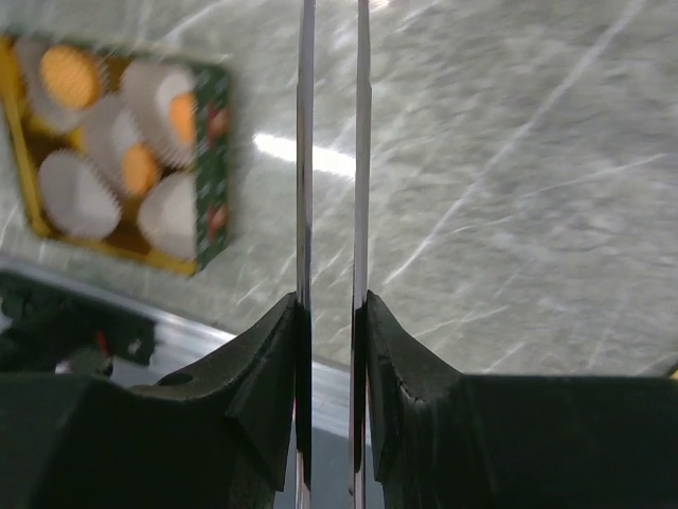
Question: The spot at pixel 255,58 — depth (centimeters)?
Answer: 31.4cm

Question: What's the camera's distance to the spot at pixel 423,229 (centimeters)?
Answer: 34.2cm

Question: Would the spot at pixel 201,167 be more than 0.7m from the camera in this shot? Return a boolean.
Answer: False

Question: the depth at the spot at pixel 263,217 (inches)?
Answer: 14.6in

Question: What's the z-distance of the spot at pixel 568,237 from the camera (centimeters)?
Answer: 31.9cm

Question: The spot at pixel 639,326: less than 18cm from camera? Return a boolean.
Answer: False

